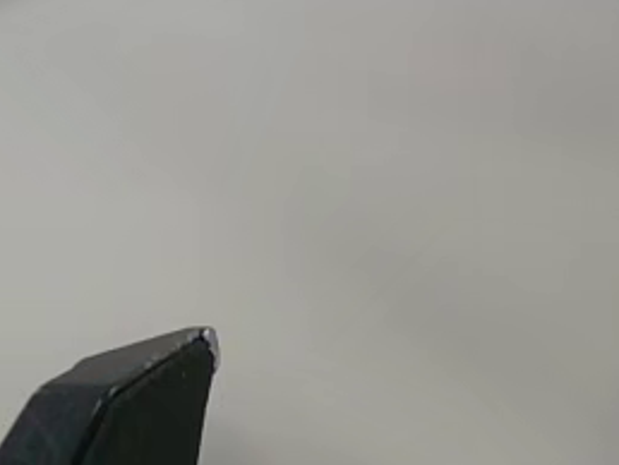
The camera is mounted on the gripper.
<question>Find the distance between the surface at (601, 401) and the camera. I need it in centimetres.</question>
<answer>13.8 centimetres</answer>
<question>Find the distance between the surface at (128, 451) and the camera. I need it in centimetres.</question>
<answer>7.8 centimetres</answer>
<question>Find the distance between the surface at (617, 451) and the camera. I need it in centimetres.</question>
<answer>12.9 centimetres</answer>
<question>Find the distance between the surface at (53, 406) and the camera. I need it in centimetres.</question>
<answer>7.7 centimetres</answer>
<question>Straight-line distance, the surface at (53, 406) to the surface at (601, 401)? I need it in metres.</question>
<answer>0.088 metres</answer>
